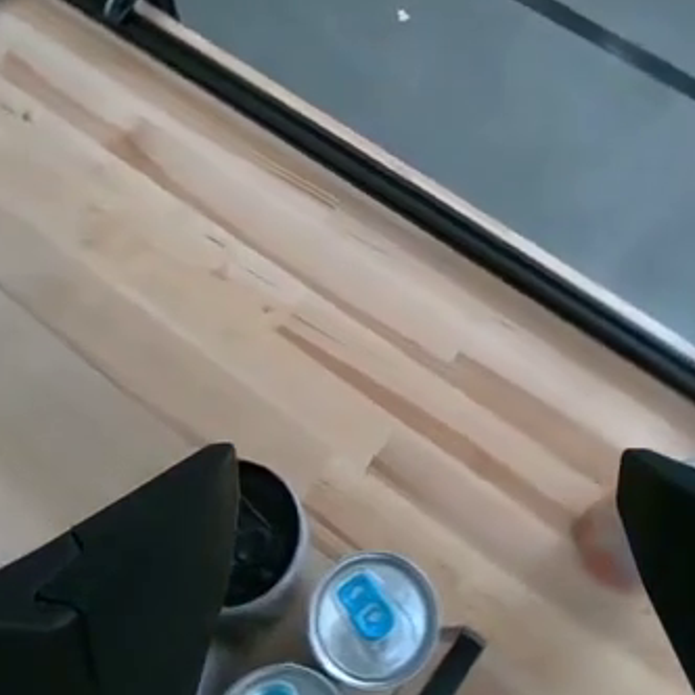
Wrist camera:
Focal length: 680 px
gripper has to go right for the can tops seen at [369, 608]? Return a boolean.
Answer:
false
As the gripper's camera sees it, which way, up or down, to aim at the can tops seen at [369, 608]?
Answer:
down
